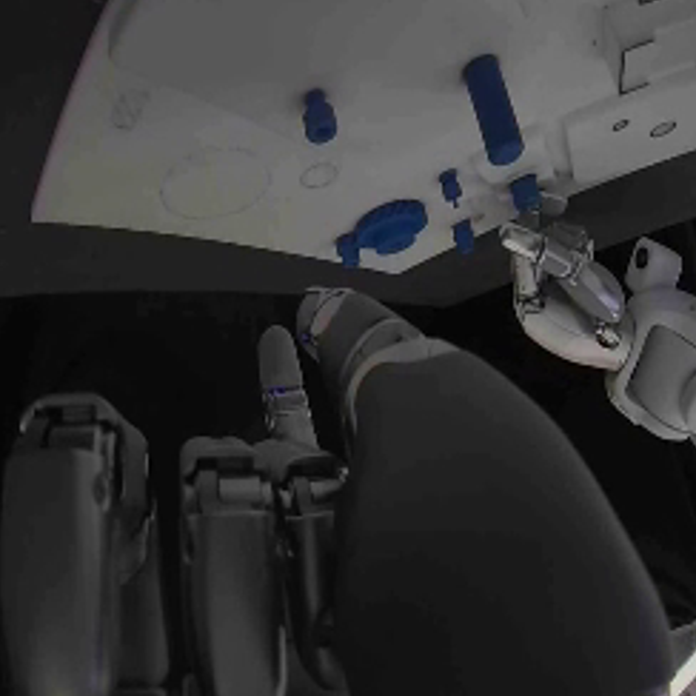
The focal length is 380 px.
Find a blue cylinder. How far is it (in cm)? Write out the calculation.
Location: (486, 81)
Endpoints: (477, 59), (510, 162)
Size in the image = sqrt((510 - 477)^2 + (162 - 59)^2) = 108 px
Real size ≈ 4.0 cm
Distance from the camera = focal length * real size / size in the image = 380 * 4.0 / 108 = 14.1 cm
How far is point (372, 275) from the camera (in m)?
0.47
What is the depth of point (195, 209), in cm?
20.7
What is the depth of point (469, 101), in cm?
16.3
